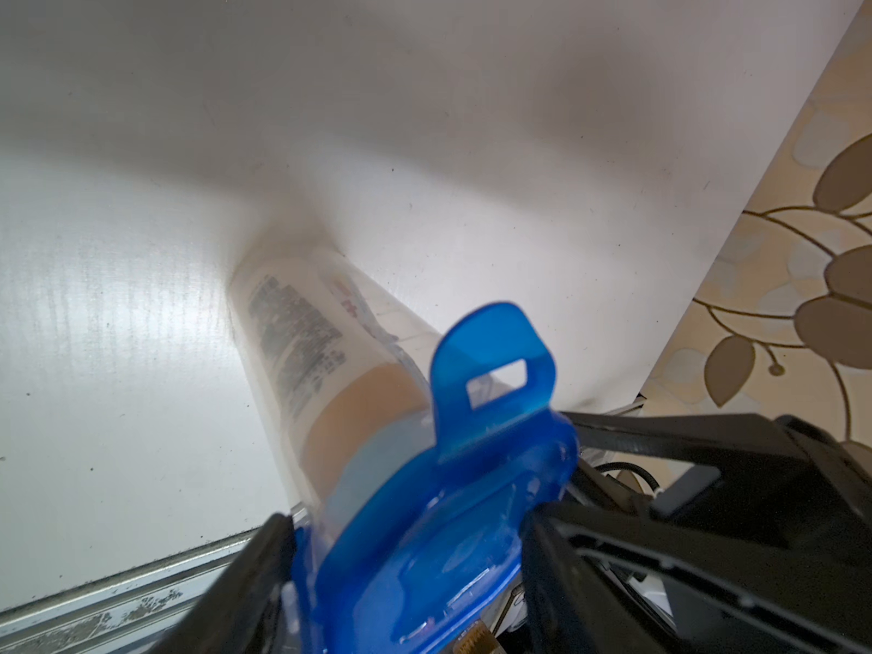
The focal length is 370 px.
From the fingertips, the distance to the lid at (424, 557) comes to 1.7 cm.
